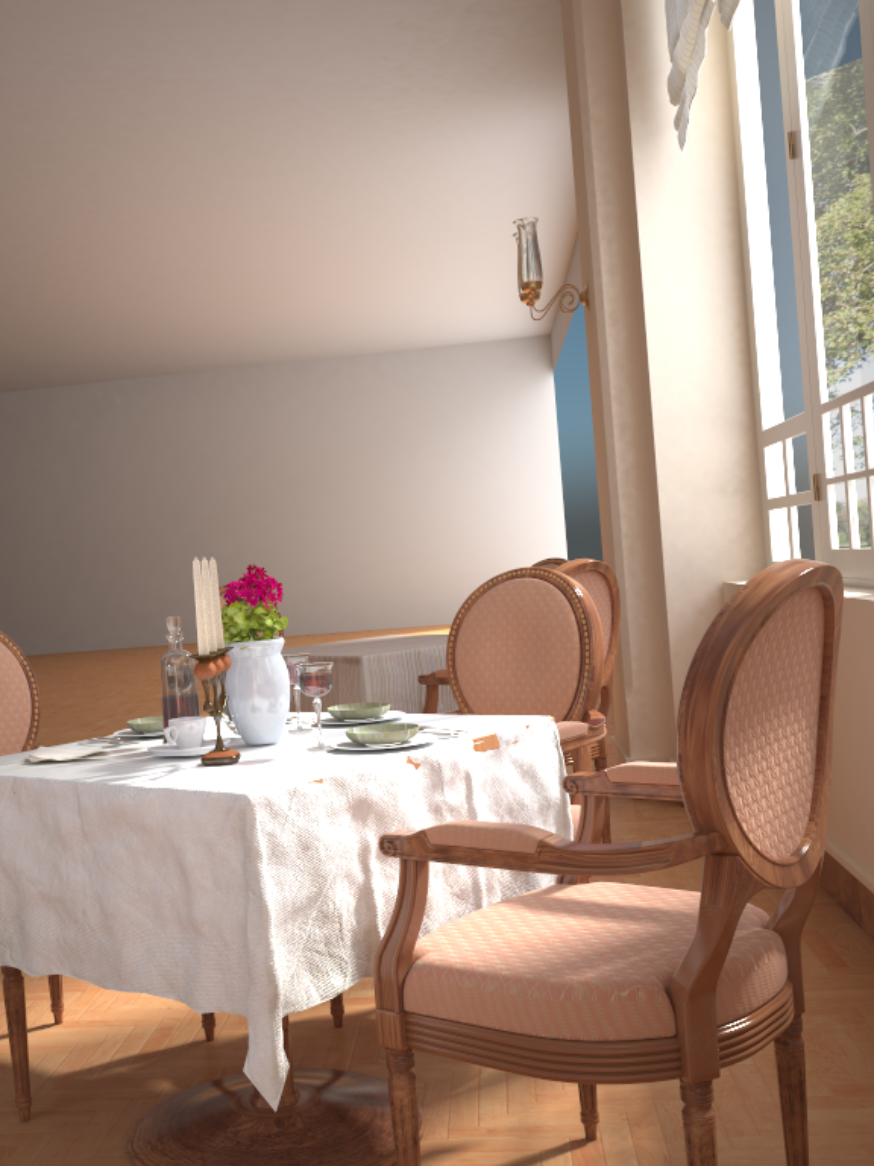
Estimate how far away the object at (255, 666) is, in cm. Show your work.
Opposite edges: (250, 565), (262, 745)
True span ≈ 30.3 cm
Span in pixels = sqrt((262 - 250)^2 + (745 - 565)^2) = 180 px
Focal length ≈ 1350 px
Distance = focal length * true span / span in pixels = 1350 * 30.3 / 180 = 227.2 cm
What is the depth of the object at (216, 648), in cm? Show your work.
Opposite edges: (205, 557), (221, 765)
True span ≈ 32.2 cm
Span in pixels = sqrt((221 - 205)^2 + (765 - 557)^2) = 209 px
Distance = focal length * true span / span in pixels = 1350 * 32.2 / 209 = 208.0 cm
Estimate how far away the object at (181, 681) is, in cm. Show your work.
Opposite edges: (169, 617), (185, 745)
True span ≈ 22.2 cm
Span in pixels = sqrt((185 - 169)^2 + (745 - 617)^2) = 129 px
Distance = focal length * true span / span in pixels = 1350 * 22.2 / 129 = 232.3 cm
